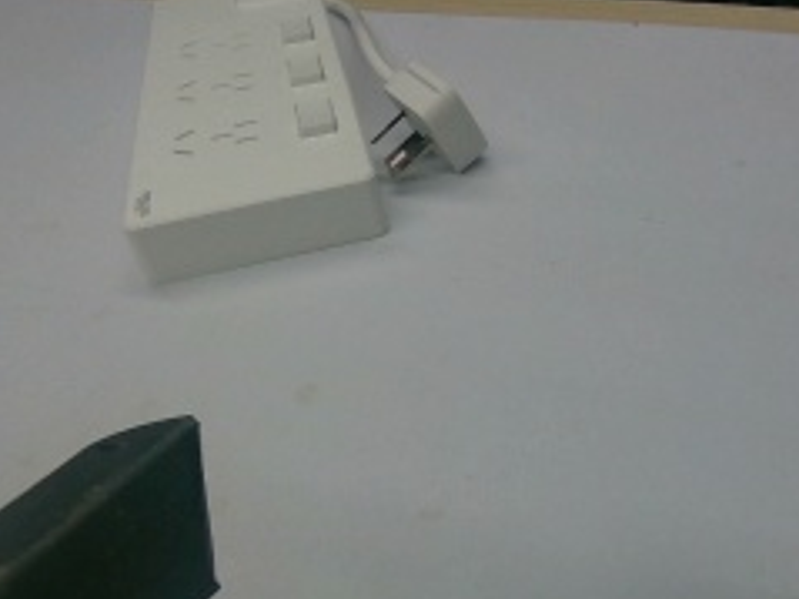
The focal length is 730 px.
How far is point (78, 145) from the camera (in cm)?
32.9
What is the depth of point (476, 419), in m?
0.203
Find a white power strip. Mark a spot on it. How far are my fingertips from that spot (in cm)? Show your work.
Where the fingertips would meet: pixel (547, 436), depth ≈ 11.2 cm
White power strip: pixel (252, 189), depth ≈ 24.7 cm
Forward = object depth - fingertip depth = 24.7 - 11.2 = 13.5 cm
Right of the fingertips ≈ -9.0 cm
Down from the fingertips ≈ -7.6 cm
Straight-line distance = √(forward² + right² + down²) = √(13.5² + (-9.0)² + (-7.6)²) = 17.9 cm
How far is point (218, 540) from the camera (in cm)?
18.2
